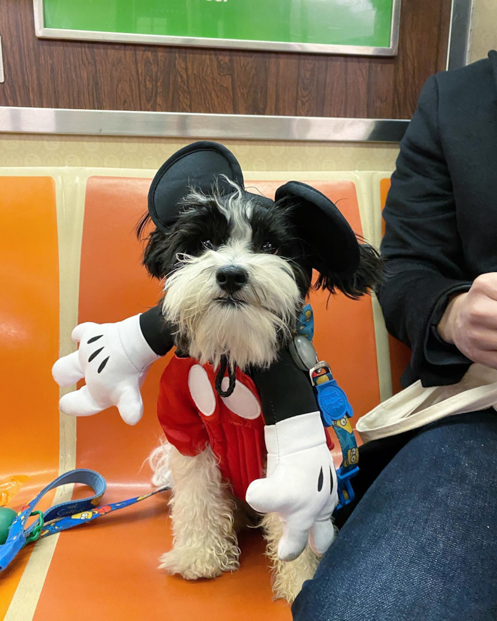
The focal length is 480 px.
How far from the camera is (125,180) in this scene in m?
1.08

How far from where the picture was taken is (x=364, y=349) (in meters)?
1.13

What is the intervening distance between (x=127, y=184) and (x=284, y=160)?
44 centimetres

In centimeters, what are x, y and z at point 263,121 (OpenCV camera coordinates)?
(4, -49, 125)

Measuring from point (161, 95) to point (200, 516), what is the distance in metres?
0.97

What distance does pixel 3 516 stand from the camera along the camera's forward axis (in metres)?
0.82

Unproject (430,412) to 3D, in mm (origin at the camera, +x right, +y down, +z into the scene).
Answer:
(284, 160, 758)

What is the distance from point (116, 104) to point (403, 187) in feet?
2.36

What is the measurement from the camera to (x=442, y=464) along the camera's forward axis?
68cm

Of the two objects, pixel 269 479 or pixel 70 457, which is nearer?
pixel 269 479

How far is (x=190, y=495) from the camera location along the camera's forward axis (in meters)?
0.79

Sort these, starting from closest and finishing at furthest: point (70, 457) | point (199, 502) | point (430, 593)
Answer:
point (430, 593)
point (199, 502)
point (70, 457)

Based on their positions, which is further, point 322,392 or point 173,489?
point 173,489

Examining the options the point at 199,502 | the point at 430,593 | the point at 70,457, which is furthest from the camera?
the point at 70,457

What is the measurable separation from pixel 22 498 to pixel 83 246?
53 cm

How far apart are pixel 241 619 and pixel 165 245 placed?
53 centimetres

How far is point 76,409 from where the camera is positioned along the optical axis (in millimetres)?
742

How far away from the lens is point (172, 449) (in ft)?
2.74

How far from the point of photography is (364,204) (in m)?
1.18

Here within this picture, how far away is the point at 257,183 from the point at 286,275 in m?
0.55

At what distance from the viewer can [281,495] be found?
1.88ft

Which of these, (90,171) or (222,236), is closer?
(222,236)

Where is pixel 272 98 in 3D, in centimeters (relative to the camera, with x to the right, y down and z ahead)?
(6, -55, 126)
